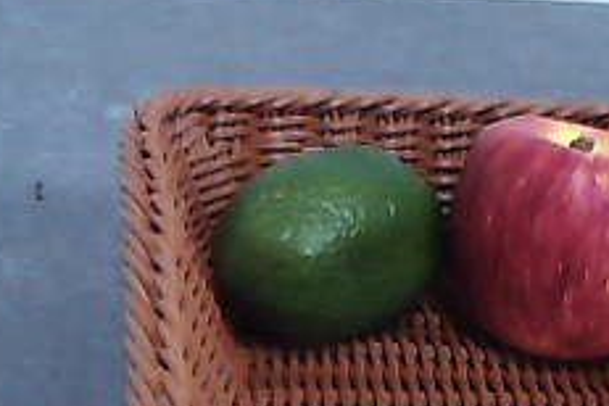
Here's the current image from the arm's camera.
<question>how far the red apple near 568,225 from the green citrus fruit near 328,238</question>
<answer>6.8 cm</answer>
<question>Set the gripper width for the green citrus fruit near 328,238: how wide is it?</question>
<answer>7.0 cm</answer>
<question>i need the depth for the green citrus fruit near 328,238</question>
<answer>34.3 cm</answer>
